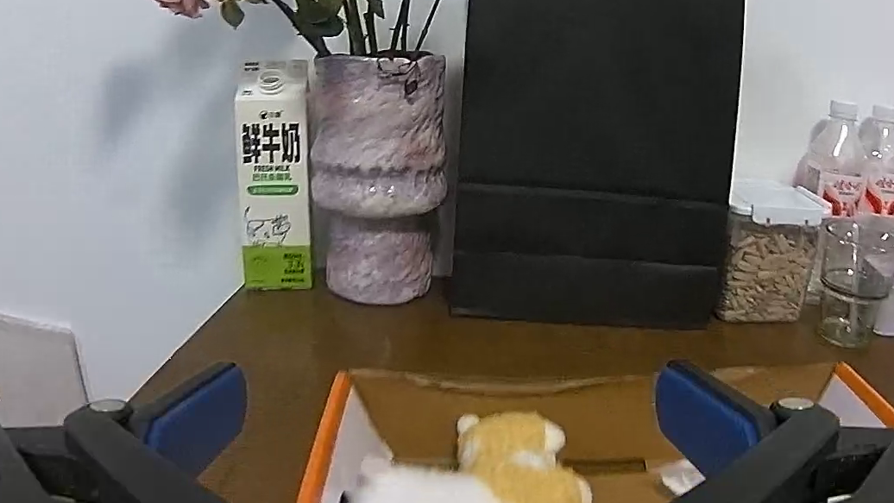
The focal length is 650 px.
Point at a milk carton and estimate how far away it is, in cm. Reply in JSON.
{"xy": [273, 95], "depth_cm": 60.8}
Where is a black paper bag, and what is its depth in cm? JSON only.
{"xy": [598, 83], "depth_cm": 55.6}
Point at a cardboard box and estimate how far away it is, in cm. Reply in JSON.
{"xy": [402, 418], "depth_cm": 37.6}
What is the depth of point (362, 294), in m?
0.632
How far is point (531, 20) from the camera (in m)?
0.553
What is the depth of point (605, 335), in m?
0.585
